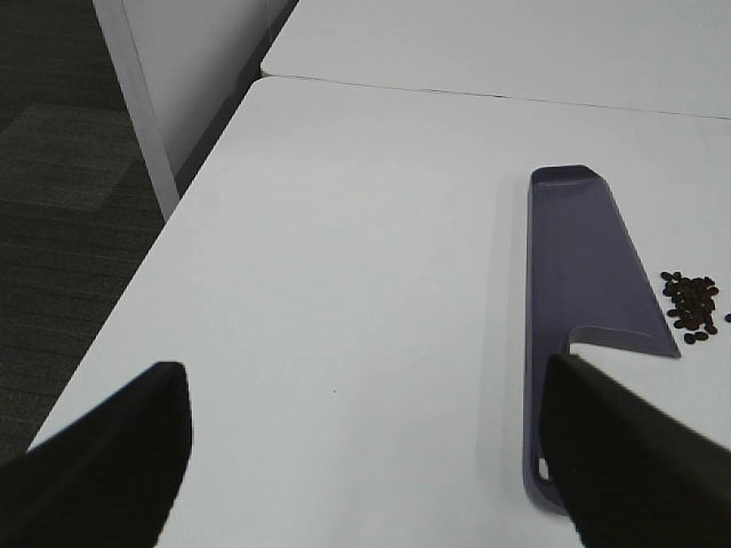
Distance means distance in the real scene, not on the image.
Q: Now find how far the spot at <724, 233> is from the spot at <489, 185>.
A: 9.1 inches
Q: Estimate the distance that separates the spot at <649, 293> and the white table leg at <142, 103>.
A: 19.8 inches
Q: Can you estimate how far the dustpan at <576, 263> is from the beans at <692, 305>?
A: 3.9 inches
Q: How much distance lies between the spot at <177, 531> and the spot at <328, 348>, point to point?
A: 6.5 inches
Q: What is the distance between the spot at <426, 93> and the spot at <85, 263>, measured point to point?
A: 45.0 inches
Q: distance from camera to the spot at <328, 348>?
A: 18.1 inches
